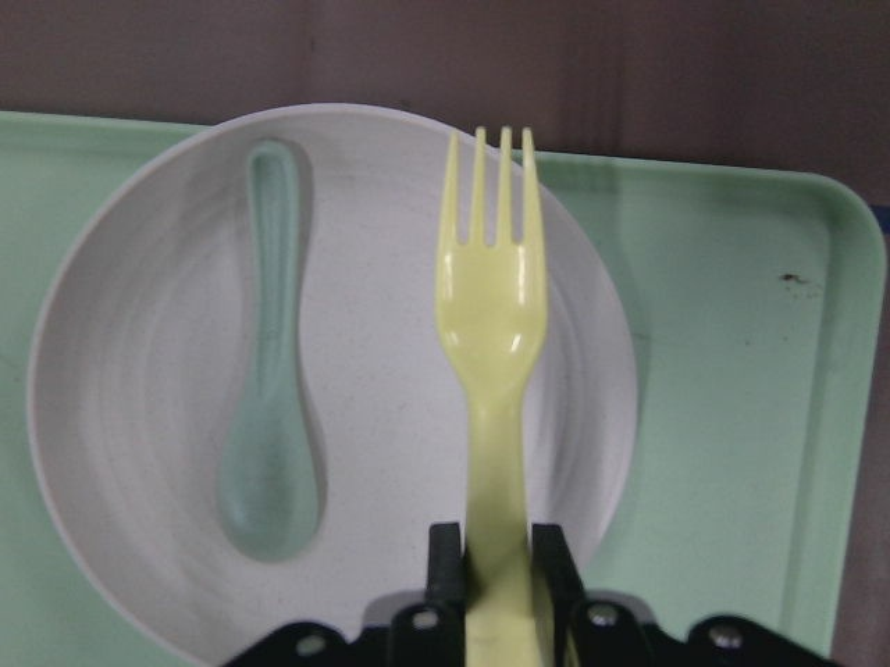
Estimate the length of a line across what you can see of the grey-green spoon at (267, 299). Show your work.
True size ≈ 14.9 cm
Endpoints: (267, 141), (267, 560)
Size in the image = 560 − 141 = 419 px
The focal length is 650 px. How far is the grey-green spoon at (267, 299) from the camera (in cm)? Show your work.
Distance from the camera = focal length × true size / size in the image = 650 × 14.9 / 419 = 23.1 cm
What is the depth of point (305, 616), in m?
0.241
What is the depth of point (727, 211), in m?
0.239
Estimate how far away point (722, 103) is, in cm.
23.9
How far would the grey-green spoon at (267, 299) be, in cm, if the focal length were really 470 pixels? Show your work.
Distance from the camera = focal length × true size / size in the image = 470 × 14.9 / 419 = 16.7 cm
